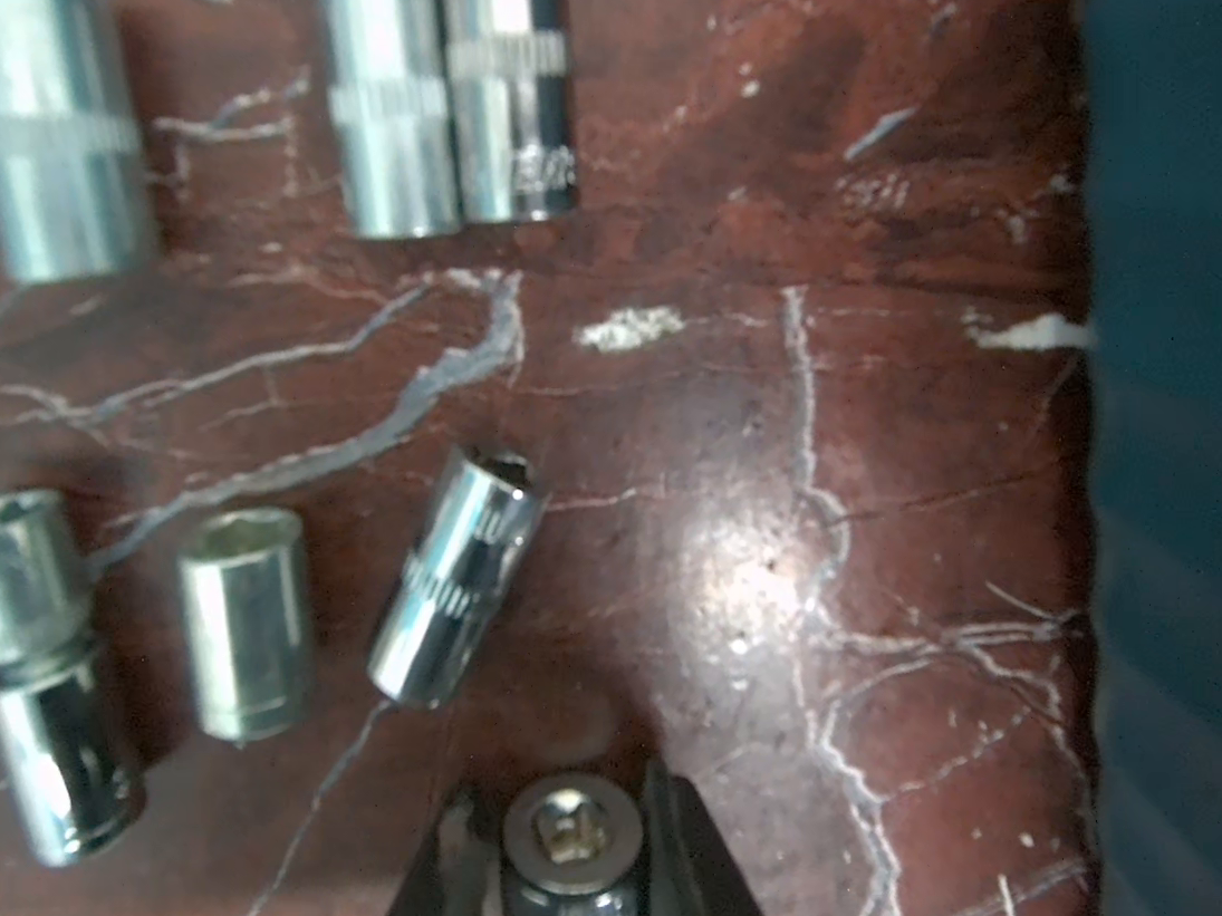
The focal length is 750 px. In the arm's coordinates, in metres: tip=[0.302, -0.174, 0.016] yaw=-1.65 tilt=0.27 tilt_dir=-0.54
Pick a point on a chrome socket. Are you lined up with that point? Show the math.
Chrome socket: pixel (561, 841)
Going straight down, the gripper lands at: (569, 809)
Error right in the image ≈ -0.001 m
Error up in the image ≈ 0.000 m
Image right, in the arm's axes = (cos(yaw), sin(yaw)) = (cos(-1.65), sin(-1.65)) = (-0.079, -0.997)
Image up, in the arm's axes = (-sin(yaw), cos(yaw)) = (0.997, -0.079)
Move = error right · image right + error up · image up = -0.001 · (-0.079, -0.997) + 0.000 · (0.997, -0.079) = (0.000, 0.001) m
Target = tip + move = (0.302, -0.174) + (0.000, 0.001) = (0.302, -0.173) m
Distance to move = √(0.000² + 0.001²) = 0.001 m
Lined up (within 0.02 m)? 0.001 < 0.02, so yes
